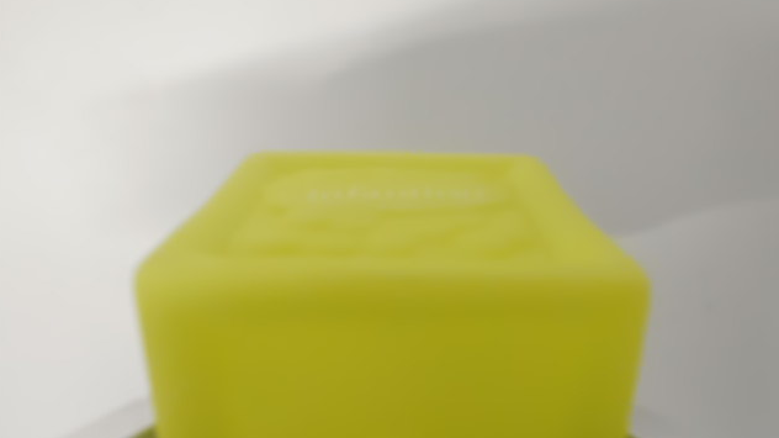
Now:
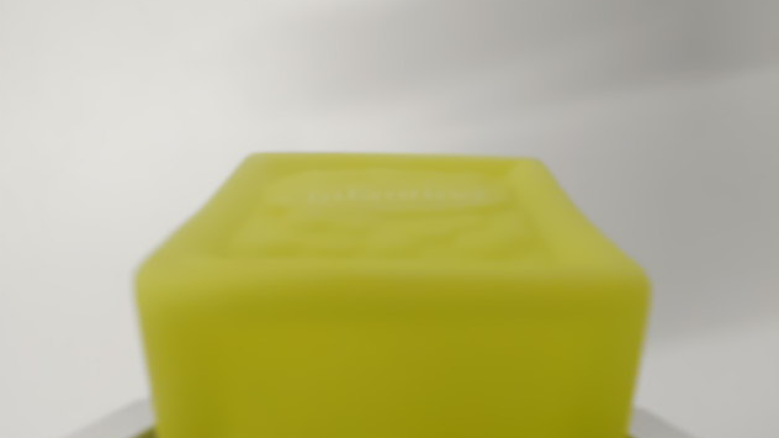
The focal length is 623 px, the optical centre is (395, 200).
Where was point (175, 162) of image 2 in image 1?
[11, 269]
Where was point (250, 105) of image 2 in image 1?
[134, 175]
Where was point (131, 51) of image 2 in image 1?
out of view
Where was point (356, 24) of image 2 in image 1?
[316, 33]
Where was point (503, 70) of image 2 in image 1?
[577, 115]
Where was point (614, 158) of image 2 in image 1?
[764, 262]
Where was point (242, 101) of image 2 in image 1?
[118, 168]
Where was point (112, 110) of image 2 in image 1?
out of view
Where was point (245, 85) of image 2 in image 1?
[123, 141]
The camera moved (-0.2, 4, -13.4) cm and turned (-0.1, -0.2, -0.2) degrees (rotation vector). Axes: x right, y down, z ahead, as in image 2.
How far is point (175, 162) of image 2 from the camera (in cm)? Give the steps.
Match in image 1: (11, 269)
Lens distortion: small
Without the rotation = (11, 269) rotated by (0.1, 0.2, 0.2) degrees = (14, 266)
Shift in x = 14 - 175 = -161 px
Pixels from centre = 14 - 395 = -381 px
Depth = (focal length × move right - pixels from centre × move ahead) / shift = (623 × (-0.2) - (-381) × (-13.4)) / (-161) = (-124.6 - 5105.4) / (-161) = -5230 / (-161) = 32.5 cm
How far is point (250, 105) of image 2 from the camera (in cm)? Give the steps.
Match in image 1: (134, 175)
Lens distortion: small
Without the rotation = (134, 175) rotated by (0.1, 0.2, 0.2) degrees = (137, 173)
Shift in x = 137 - 250 = -113 px
Pixels from centre = 137 - 395 = -258 px
Depth = (focal length × move right - pixels from centre × move ahead) / shift = (623 × (-0.2) - (-258) × (-13.4)) / (-113) = (-124.6 - 3457.2) / (-113) = -3581.8 / (-113) = 31.7 cm
